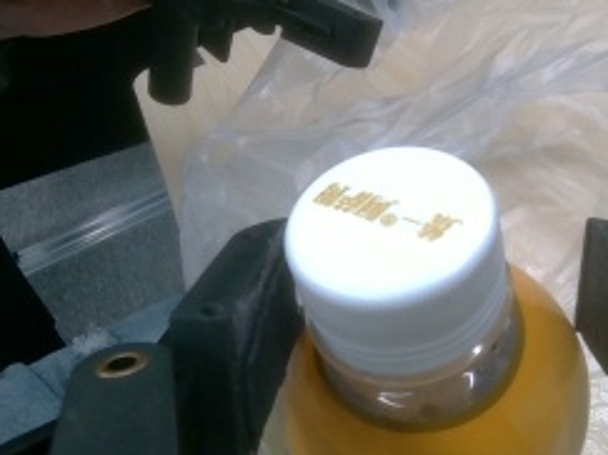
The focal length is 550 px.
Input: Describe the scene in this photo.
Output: A bottle of orange-yellow liquid with a white cap stands between dark gripper parts. Behind it, crumpled clear plastic lies over a pale, wood-like surface. Another dark object is at the top, and a grey floor shows on the left.
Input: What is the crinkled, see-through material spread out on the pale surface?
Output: Clear plastic sheeting or a bag
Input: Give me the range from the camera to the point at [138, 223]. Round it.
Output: about 143 centimetres
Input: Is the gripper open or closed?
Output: The gripper is open, with its jaws apart on either side of the bottle.
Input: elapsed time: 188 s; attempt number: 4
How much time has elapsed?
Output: The elapsed time is 188 seconds.
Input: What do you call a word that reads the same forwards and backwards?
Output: A word that reads the same in both directions is called a palindrome.
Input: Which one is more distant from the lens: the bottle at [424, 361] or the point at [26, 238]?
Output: the point at [26, 238]
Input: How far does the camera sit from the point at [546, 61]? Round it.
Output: about 25 centimetres
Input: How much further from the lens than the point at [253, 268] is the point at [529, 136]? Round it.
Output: about 22 centimetres
